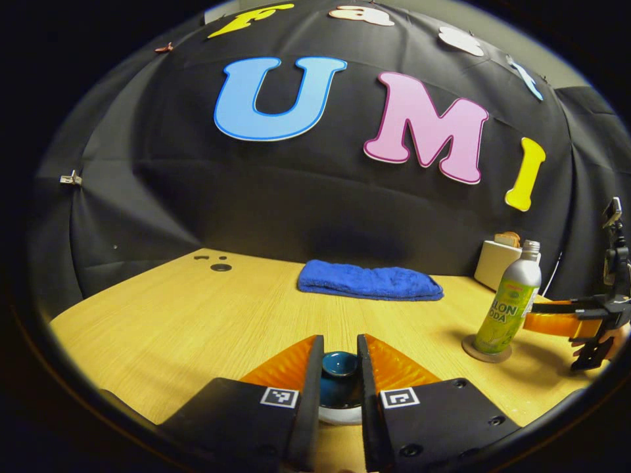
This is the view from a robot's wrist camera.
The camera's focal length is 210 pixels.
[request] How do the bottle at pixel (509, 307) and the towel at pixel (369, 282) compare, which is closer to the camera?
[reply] bottle
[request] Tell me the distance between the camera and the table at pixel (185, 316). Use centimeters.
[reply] 25.5
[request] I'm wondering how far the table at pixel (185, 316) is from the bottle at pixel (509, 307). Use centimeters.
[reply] 45.2
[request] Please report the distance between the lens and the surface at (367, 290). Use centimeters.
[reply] 41.6
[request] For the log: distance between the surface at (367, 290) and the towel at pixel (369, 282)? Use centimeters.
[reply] 4.5
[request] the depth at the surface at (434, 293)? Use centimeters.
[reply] 40.5
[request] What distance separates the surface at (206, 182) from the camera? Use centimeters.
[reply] 53.4
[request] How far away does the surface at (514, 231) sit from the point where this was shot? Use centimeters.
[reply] 49.5
